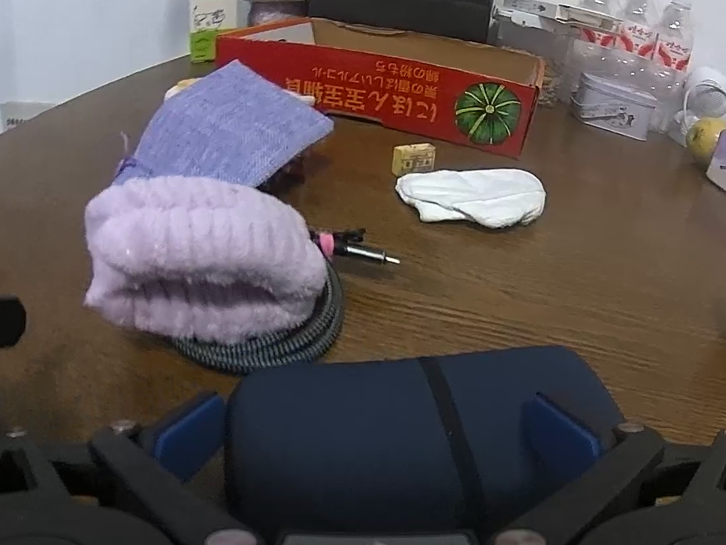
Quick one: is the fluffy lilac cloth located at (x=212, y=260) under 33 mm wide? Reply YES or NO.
NO

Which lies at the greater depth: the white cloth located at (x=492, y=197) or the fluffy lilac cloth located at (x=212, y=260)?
white cloth

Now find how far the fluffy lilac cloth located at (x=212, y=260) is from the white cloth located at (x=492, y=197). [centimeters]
21.1

